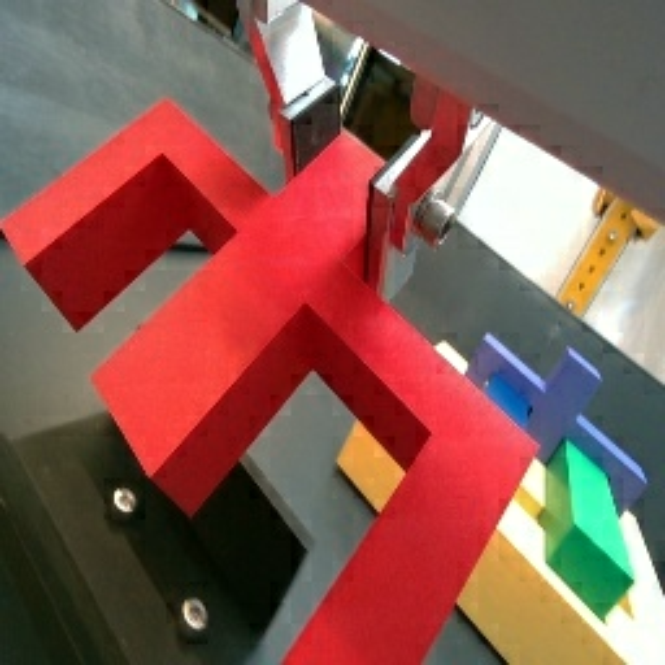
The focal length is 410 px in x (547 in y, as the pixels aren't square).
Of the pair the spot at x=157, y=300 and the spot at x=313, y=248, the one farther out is the spot at x=157, y=300.
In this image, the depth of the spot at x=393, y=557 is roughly 83 mm.
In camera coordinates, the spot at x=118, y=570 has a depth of 164 mm.
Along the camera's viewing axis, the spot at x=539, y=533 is 268 mm out.
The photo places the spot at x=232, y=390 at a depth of 107 mm.
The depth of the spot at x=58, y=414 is 207 mm.
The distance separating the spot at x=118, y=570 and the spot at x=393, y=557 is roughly 133 mm.
